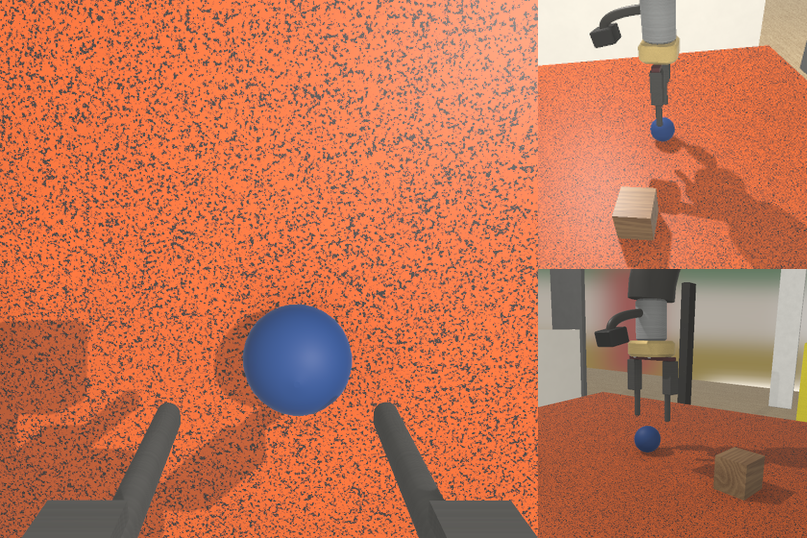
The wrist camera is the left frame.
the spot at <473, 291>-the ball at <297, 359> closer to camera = the ball at <297, 359>
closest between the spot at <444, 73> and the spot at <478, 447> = the spot at <444, 73>
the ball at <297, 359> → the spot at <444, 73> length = 13.1 cm
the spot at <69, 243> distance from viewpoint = 19.4 cm
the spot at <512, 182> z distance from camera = 17.5 cm
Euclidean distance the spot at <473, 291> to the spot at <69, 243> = 19.0 cm
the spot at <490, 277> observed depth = 18.4 cm
